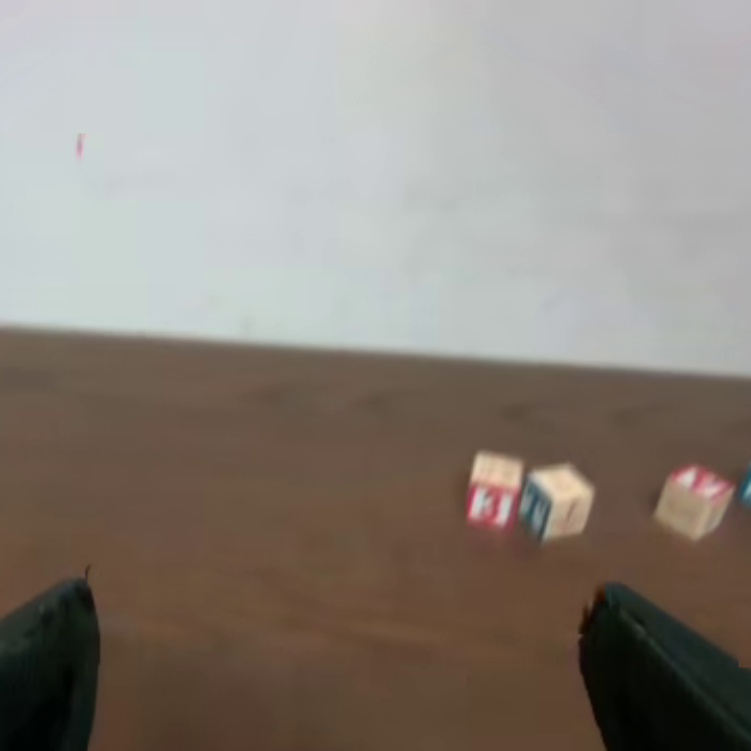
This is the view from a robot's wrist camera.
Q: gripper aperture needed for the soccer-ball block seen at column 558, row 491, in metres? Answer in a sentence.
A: From the image, the width of the soccer-ball block seen at column 558, row 491 is estimated at 0.044 m.
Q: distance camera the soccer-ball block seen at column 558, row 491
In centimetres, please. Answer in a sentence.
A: The distance between the lens and the soccer-ball block seen at column 558, row 491 is 40.0 cm.
